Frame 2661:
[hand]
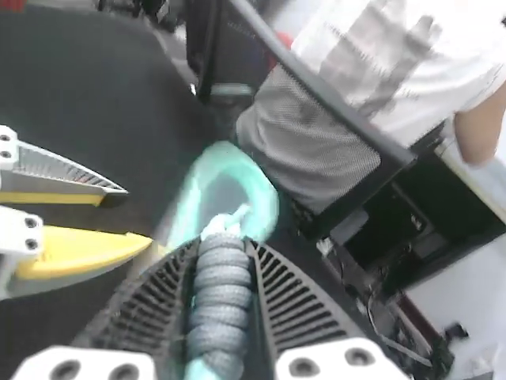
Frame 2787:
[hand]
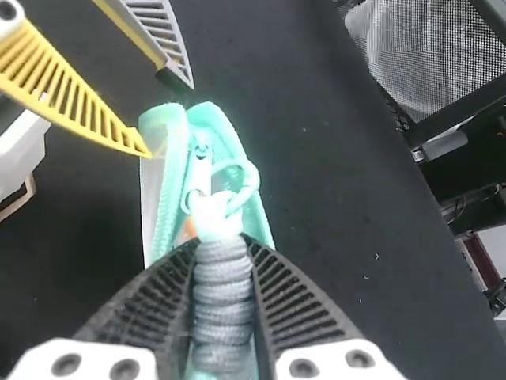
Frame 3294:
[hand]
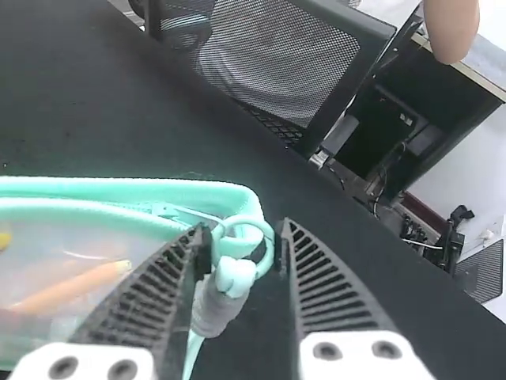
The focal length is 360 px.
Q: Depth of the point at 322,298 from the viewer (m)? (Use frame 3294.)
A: 0.101
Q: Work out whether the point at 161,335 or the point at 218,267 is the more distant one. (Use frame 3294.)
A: point at 218,267
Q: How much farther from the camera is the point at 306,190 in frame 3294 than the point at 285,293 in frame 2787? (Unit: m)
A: 0.380
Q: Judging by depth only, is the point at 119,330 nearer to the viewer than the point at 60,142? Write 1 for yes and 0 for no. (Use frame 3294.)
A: 1
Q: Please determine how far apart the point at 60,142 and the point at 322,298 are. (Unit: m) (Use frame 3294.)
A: 0.360
